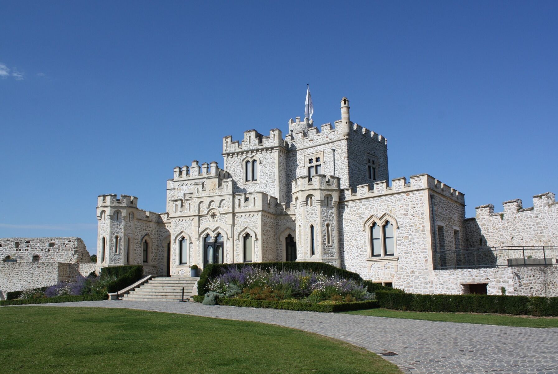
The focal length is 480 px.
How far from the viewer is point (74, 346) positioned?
38.3 ft

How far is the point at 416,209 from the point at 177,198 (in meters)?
18.9

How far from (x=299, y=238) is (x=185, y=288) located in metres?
7.61

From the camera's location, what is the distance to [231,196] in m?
33.2

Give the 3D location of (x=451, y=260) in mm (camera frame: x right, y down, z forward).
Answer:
(10074, 4274, 28000)

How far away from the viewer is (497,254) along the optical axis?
2988cm

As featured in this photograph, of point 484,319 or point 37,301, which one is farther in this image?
point 37,301

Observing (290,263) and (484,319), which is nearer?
(484,319)

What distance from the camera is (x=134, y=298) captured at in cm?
2809

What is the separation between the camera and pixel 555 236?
27.0 metres

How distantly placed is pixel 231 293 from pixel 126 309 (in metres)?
5.71

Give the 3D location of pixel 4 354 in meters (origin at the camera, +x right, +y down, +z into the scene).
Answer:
(-6.09, 3.71, 10.66)

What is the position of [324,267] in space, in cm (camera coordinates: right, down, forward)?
(264, 463, 2766)

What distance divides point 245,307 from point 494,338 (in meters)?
12.0

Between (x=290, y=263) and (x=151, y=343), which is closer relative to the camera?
(x=151, y=343)

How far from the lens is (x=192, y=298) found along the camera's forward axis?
26.4m

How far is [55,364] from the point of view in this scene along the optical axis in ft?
32.6

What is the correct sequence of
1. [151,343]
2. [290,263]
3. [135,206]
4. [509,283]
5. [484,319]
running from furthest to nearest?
[135,206]
[290,263]
[509,283]
[484,319]
[151,343]

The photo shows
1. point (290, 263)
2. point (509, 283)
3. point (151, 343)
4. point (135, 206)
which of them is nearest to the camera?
point (151, 343)

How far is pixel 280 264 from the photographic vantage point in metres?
27.9

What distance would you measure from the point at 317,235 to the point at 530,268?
38.6ft

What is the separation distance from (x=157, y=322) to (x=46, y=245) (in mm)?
28805

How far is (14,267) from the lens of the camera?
124 ft
